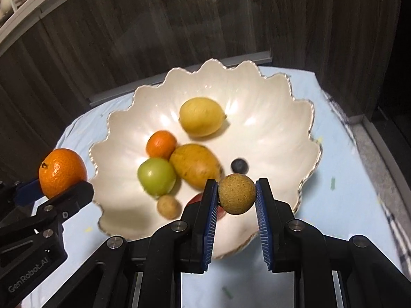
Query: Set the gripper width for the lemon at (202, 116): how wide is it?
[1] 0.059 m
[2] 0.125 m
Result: [1]
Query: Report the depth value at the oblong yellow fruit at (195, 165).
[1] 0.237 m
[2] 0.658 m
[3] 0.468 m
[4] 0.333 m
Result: [1]
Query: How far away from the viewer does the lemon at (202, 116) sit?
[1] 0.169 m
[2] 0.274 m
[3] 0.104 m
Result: [2]
